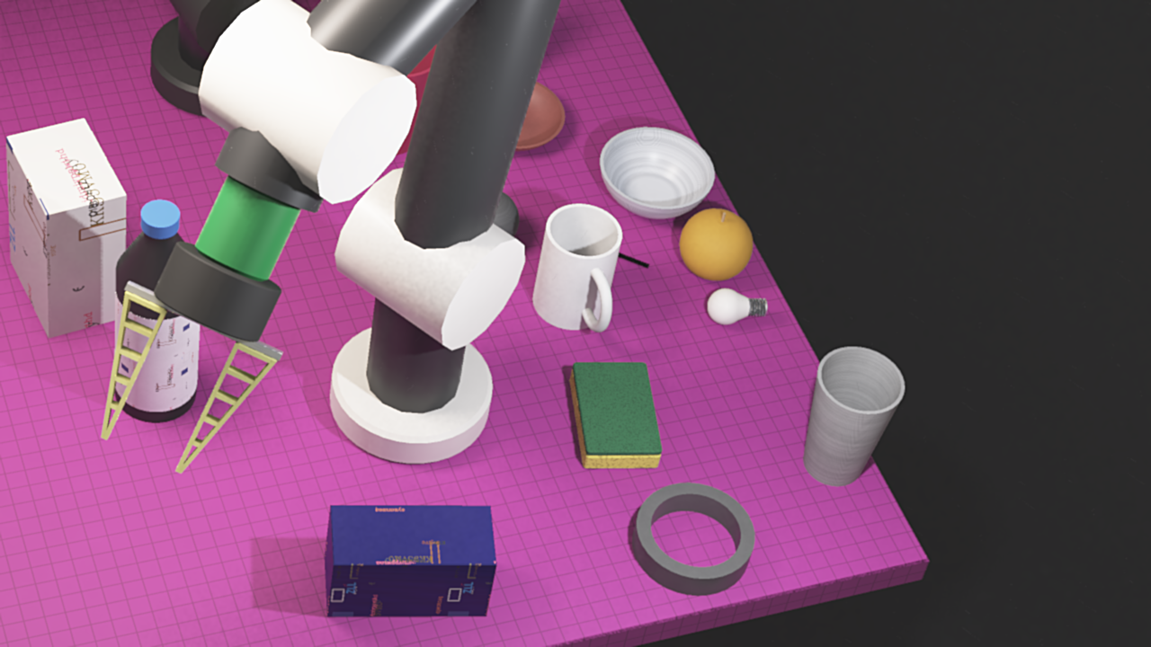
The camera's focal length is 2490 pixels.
the cup at pixel 850,412 / the point at 280,39 distance (m): 0.61
measured depth of the bulb at pixel 734,306 (m): 2.24
camera range to the mug at pixel 577,268 (m): 2.17
